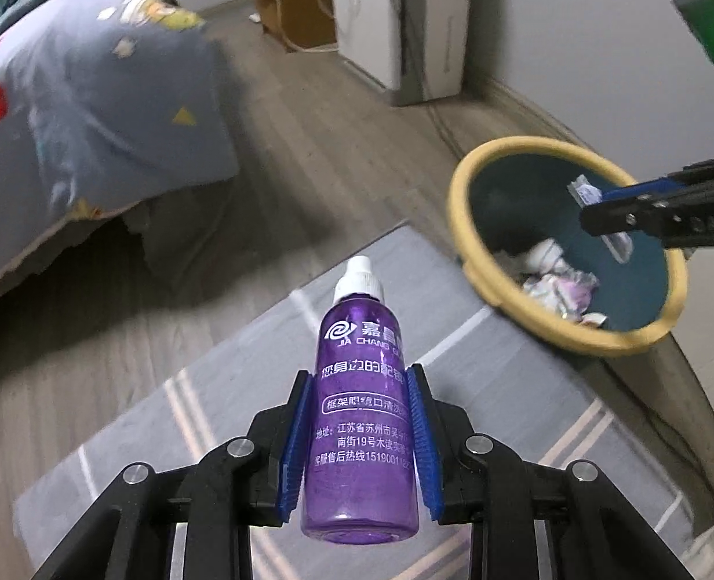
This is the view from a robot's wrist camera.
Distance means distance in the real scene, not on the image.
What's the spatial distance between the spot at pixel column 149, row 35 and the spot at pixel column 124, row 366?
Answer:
approx. 51.8 centimetres
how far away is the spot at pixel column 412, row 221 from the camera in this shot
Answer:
approx. 63.8 centimetres
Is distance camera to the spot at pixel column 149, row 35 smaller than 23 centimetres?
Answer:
no
